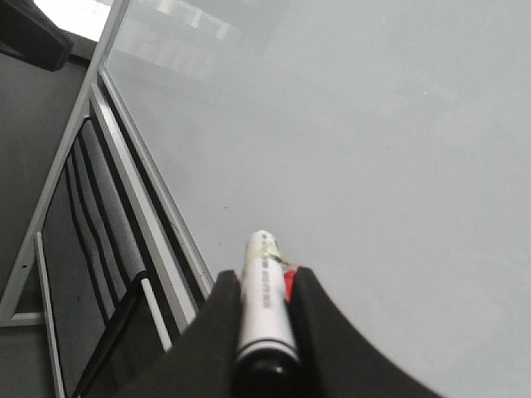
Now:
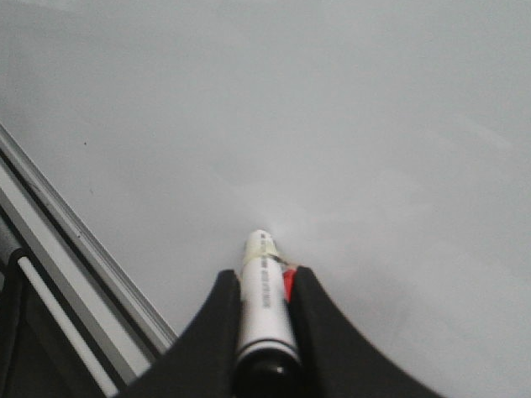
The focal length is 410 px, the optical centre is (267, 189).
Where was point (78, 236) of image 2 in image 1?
[200, 274]
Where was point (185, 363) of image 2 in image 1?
on the gripper
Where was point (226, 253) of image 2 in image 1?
hidden
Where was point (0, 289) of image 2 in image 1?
[119, 299]
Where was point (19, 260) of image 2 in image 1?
[142, 280]
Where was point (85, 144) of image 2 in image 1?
[226, 208]
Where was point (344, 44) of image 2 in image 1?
[447, 199]
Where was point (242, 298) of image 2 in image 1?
on the gripper
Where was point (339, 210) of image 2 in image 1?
[419, 318]
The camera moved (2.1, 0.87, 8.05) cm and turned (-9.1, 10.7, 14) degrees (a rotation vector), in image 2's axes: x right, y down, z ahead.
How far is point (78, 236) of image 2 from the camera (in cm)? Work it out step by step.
Match in image 1: (200, 274)
Lens distortion: small
Corrected for the turn = (200, 274) rotated by (9.1, -10.7, -14) degrees = (137, 234)
Parallax in x = 137 - 78 = 59 px
Pixels from centre = 137 - 267 = -130 px
Depth = (focal length * move right - pixels from centre * move ahead) / parallax = (410 * 2.1 - (-130) * 8.05) / 59 = (861 - (-1046.5)) / 59 = 1907.5 / 59 = 32.3 cm
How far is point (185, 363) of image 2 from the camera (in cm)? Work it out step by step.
Match in image 1: it moves with the camera, so can't triangulate
Depth by eye ≈ 7.0 cm
